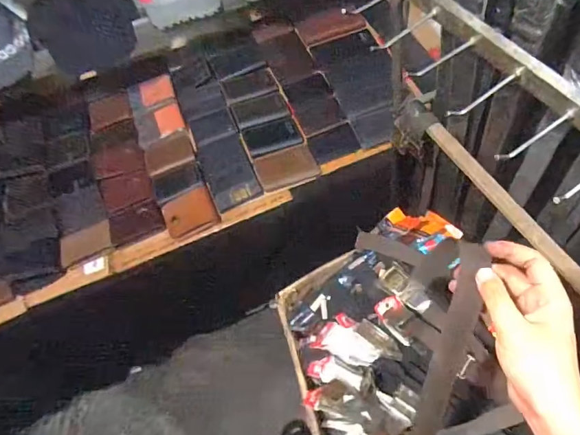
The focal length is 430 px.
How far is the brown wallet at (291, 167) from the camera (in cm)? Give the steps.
Edge pixels: (257, 178), (314, 159)
True span: about 14.6 cm
Span in pixels = sqrt((314 - 257)^2 + (178 - 159)^2) = 60 px
Depth = focal length * true span / span in pixels = 430 * 14.6 / 60 = 104.6 cm
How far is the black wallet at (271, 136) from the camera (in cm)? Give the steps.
Edge pixels: (245, 144), (298, 127)
True span: about 14.0 cm
Span in pixels = sqrt((298 - 245)^2 + (144 - 127)^2) = 56 px
Depth = focal length * true span / span in pixels = 430 * 14.0 / 56 = 107.5 cm
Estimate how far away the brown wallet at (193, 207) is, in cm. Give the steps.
Edge pixels: (164, 221), (212, 202)
True span: about 12.3 cm
Span in pixels = sqrt((212 - 164)^2 + (221 - 202)^2) = 52 px
Depth = focal length * true span / span in pixels = 430 * 12.3 / 52 = 101.7 cm
